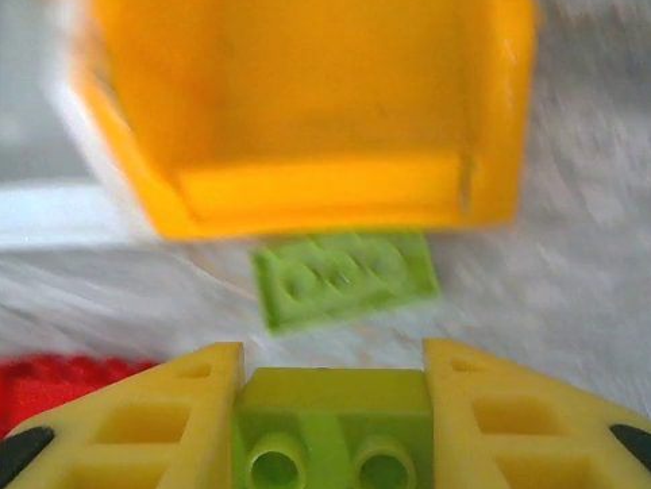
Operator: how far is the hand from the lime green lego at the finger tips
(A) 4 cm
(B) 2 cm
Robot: B
